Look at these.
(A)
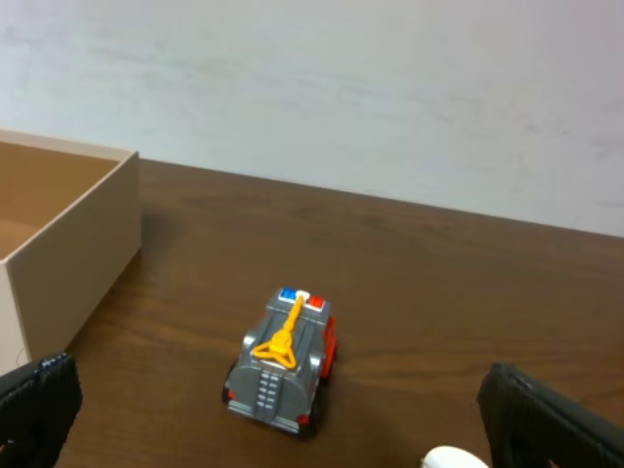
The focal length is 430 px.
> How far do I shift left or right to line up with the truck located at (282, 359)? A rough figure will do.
3 mm right
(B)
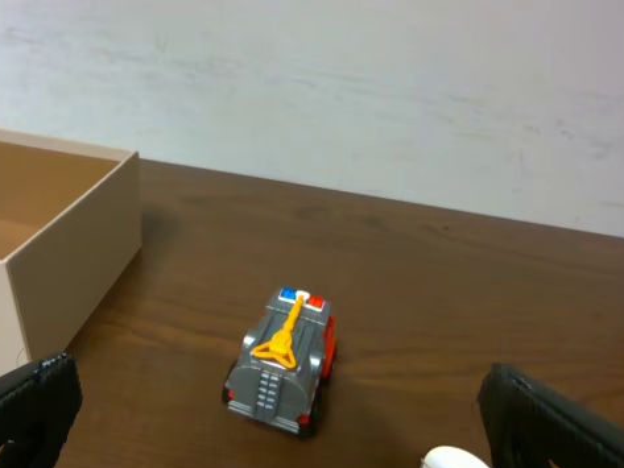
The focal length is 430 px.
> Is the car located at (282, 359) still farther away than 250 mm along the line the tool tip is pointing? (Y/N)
N
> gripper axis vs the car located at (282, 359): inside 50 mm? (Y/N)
N
